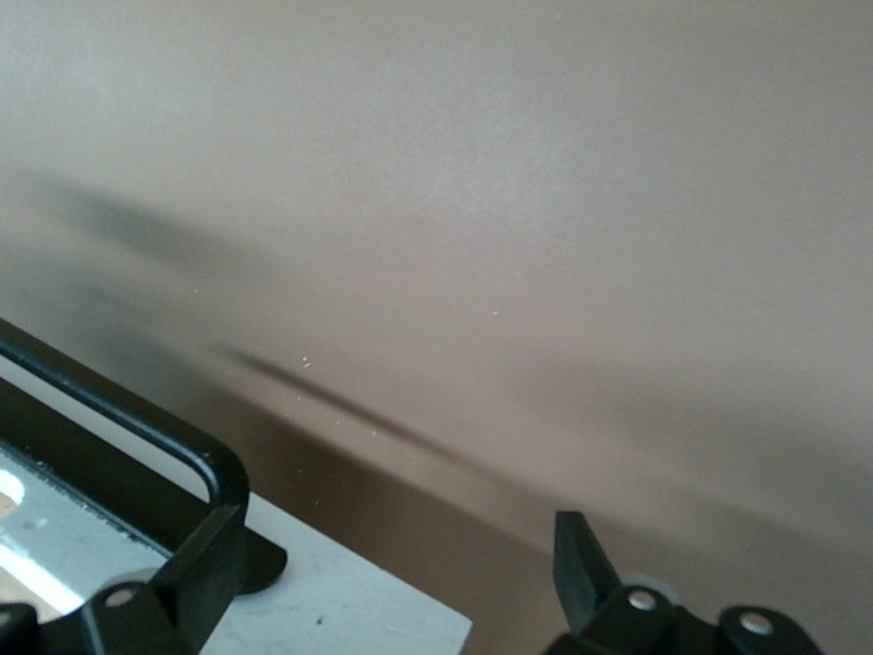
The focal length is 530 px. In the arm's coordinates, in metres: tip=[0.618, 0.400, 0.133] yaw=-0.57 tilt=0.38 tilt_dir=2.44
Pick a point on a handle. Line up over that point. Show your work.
Handle: pixel (124, 423)
Spot straight below the gripper: (505, 424)
Error right in the image ~ -0.097 m
Error up in the image ~ 0.028 m
Image right, in the arm's axes = (cos(yaw), sin(yaw)) = (cos(-0.57), sin(-0.57)) = (0.842, -0.540)
Image up, in the arm's axes = (-sin(yaw), cos(yaw)) = (0.540, 0.842)
Move = error right * image right + error up * image up = -0.097 * (0.842, -0.540) + 0.028 * (0.540, 0.842) = (-0.067, 0.076) m
Target = tip + move = (0.618, 0.400) + (-0.067, 0.076) = (0.551, 0.476) m
Length of the move = sqrt((-0.067)**2 + 0.076**2) = 0.101 m
Lined up already (within 0.02 m)? 0.101 >= 0.02, so no
